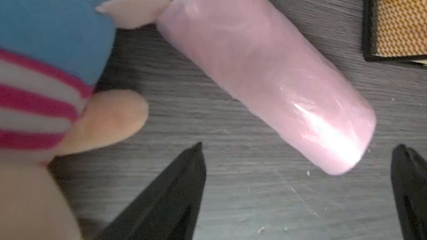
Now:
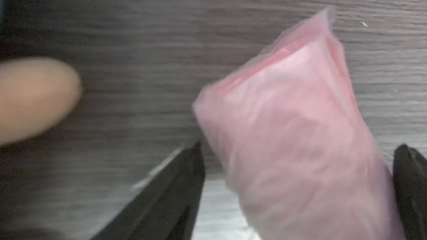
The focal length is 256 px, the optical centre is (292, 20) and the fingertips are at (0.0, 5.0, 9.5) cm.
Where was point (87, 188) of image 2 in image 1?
[128, 188]
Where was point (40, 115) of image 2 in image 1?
[128, 129]
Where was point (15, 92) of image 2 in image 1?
[120, 113]
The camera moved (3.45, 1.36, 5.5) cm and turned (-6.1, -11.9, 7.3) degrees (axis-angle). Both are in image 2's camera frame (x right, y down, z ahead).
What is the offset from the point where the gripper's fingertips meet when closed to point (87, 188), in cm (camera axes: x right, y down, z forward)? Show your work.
Match in image 1: (128, 188)
Lens distortion: small
Corrected for the turn = (128, 188) rotated by (6.1, 11.9, -7.3) degrees = (219, 152)
Parallax in x = 219 - 87 = 132 px
Pixels from centre = 219 - 292 = -73 px
Depth = (focal length × move right - pixels from centre × move ahead) / parallax = (256 × 3.45 - (-73) × 5.5) / 132 = (883.2 - (-401.5)) / 132 = 1284.7 / 132 = 9.7 cm
Right of the camera ≈ -7.8 cm
Down from the camera ≈ 6.0 cm
From the fingertips = (right, down, depth) - fingertips = (-7.8, 6.0, 9.7) - (0.0, 5.0, 9.5) = (-7.8, 1.0, 0.2) cm
Between the fingers? no
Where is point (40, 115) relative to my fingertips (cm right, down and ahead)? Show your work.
Match in image 1: (128, 129)
Lens distortion: small
Corrected for the turn = (128, 129) rotated by (6.1, 11.9, -7.3) degrees = (211, 104)
Parallax in x = 211 - 40 = 171 px
Pixels from centre = 211 - 292 = -81 px
Depth = (focal length × move right - pixels from centre × move ahead) / parallax = (256 × 3.45 - (-81) × 5.5) / 171 = (883.2 - (-445.5)) / 171 = 1328.7 / 171 = 7.8 cm
Right of the camera ≈ -7.7 cm
Down from the camera ≈ 2.7 cm
From the fingertips = (right, down, depth) - fingertips = (-7.7, 2.7, 7.8) - (0.0, 5.0, 9.5) = (-7.7, -2.3, -1.7) cm
Between the fingers? no
